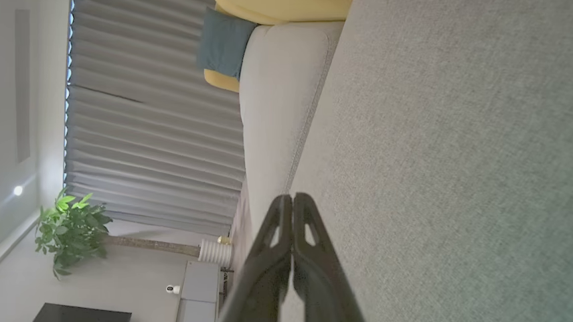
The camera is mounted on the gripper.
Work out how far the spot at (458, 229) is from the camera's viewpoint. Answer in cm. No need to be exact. 16 cm
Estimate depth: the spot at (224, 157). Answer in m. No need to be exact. 4.07 m
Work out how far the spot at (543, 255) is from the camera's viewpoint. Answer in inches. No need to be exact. 5 in
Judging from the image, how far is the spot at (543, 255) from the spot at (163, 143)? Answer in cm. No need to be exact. 409 cm
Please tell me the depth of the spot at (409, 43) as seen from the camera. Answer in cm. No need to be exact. 23 cm
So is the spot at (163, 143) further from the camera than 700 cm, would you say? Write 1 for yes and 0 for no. 0
